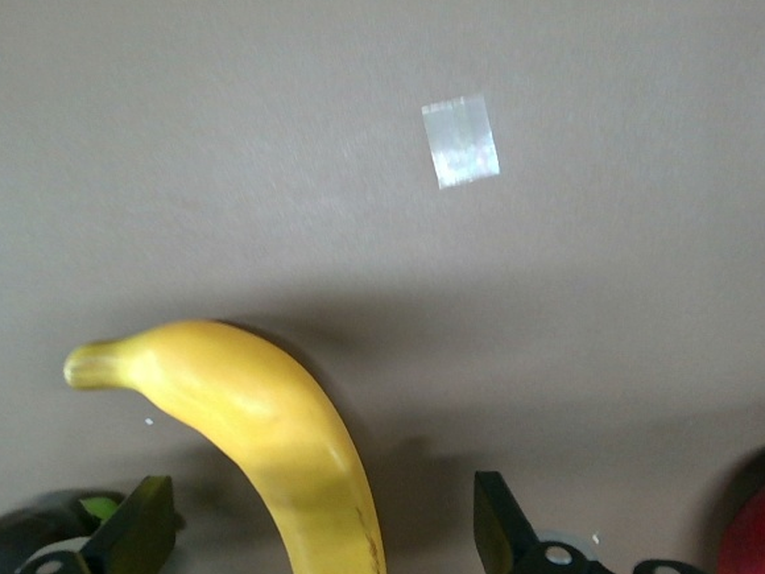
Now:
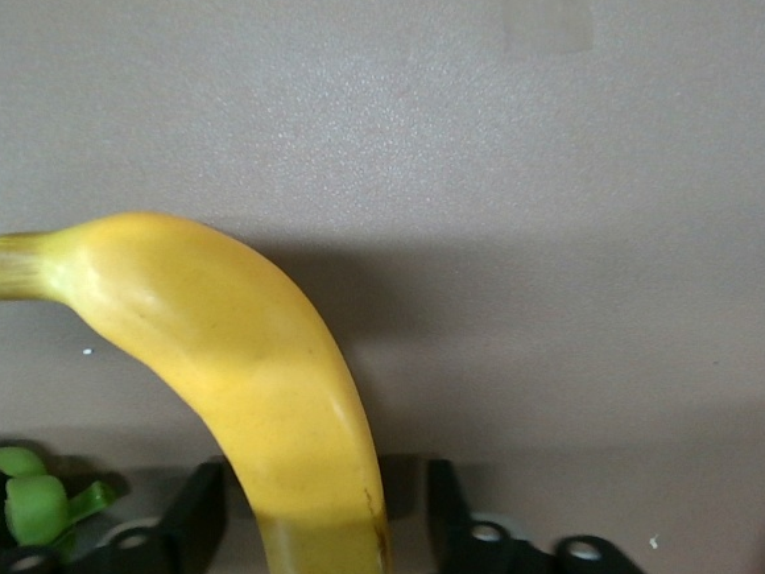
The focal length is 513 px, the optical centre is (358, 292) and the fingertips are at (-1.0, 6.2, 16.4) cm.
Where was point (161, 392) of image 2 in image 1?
[209, 447]
